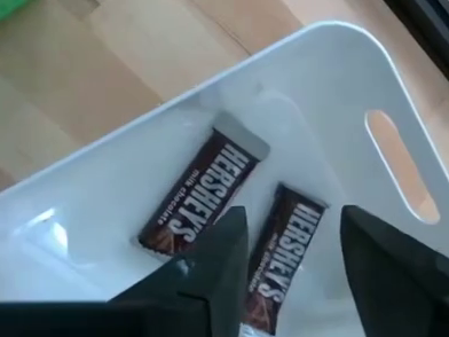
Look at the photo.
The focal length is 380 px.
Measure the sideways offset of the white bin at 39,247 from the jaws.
left 5 inches
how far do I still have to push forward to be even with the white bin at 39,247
2 inches
